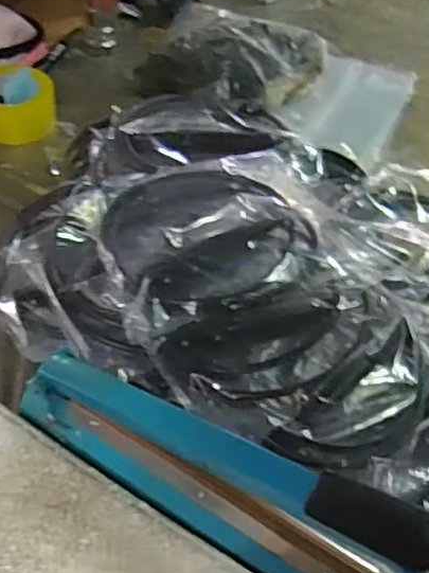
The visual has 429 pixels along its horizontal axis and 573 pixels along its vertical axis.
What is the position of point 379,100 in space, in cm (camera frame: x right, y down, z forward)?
(26.9, -30.5, 104.7)

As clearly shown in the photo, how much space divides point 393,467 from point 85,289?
0.354 meters

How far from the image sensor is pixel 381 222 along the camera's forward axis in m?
0.844

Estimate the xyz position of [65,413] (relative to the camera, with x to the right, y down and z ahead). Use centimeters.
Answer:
(-14.0, 11.9, 58.4)

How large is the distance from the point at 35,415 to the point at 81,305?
0.132 m

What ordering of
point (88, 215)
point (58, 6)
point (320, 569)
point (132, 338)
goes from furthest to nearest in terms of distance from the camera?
point (58, 6) → point (88, 215) → point (132, 338) → point (320, 569)

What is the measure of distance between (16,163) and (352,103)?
543 mm

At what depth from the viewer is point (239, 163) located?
81.1cm

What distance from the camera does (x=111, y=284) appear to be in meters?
0.657

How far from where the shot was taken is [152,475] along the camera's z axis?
564 mm

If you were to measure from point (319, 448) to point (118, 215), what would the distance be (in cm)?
33.6

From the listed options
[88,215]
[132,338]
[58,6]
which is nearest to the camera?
[132,338]

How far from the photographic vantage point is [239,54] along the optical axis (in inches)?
38.16

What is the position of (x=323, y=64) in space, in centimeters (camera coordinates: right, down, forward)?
(17.9, -36.7, 104.7)

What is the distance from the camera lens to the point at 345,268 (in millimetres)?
710

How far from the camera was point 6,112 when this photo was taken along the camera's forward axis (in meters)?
0.895

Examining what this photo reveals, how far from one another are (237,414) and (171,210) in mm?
253

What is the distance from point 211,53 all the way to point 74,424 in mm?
642

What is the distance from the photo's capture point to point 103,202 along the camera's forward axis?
29.05 inches

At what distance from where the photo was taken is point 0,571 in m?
0.509

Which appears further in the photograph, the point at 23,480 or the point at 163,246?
the point at 163,246

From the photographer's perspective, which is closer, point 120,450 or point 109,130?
point 120,450

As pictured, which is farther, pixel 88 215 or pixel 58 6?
pixel 58 6
